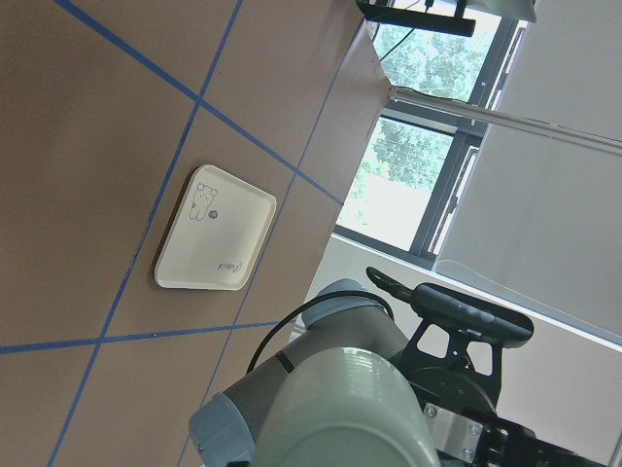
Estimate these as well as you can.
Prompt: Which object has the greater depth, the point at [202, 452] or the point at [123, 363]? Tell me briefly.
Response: Looks like the point at [123, 363].

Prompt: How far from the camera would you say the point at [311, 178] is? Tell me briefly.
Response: 1144 mm, roughly.

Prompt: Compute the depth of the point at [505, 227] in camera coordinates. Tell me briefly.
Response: Approximately 2279 mm.

